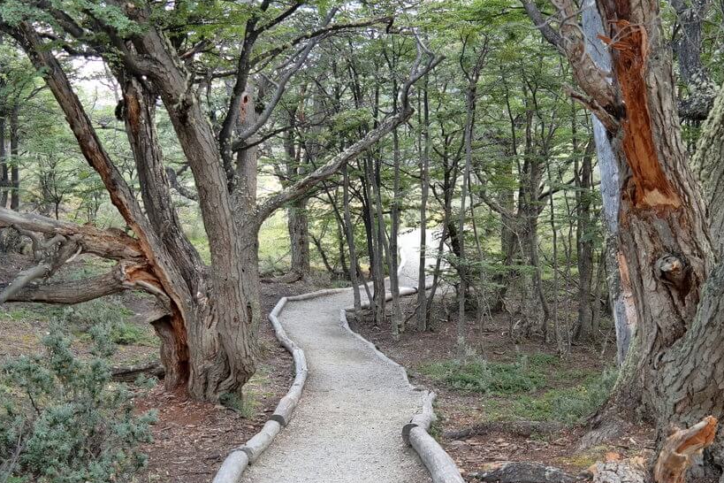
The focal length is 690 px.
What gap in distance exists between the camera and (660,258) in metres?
5.51

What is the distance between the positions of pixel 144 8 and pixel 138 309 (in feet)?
33.0

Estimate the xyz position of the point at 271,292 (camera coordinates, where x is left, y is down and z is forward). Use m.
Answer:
(2.90, 1.64, 21.96)

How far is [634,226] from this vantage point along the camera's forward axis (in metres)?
5.68

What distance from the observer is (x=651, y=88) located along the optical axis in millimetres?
5056

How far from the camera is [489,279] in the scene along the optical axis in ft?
60.5

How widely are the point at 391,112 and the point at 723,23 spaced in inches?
354

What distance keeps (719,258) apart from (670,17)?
17.8 feet

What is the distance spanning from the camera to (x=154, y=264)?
8.09 metres

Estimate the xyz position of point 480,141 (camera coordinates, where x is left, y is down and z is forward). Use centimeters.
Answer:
(-281, -235, 1652)

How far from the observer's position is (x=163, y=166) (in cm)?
839

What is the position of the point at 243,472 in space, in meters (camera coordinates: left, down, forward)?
(1.12, 2.18, 6.35)

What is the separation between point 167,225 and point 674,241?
18.2 ft

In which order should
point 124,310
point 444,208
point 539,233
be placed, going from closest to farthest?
1. point 124,310
2. point 444,208
3. point 539,233

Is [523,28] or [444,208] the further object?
[444,208]

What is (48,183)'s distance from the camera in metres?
17.2

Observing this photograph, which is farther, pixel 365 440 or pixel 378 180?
pixel 378 180

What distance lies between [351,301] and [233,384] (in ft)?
43.8

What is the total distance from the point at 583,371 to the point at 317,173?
6.32m

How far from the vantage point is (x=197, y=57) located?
10.7m

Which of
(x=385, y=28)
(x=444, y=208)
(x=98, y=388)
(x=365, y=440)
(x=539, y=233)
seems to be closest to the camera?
(x=98, y=388)

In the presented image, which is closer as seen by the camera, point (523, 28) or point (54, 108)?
point (523, 28)

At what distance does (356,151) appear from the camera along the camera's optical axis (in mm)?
11696
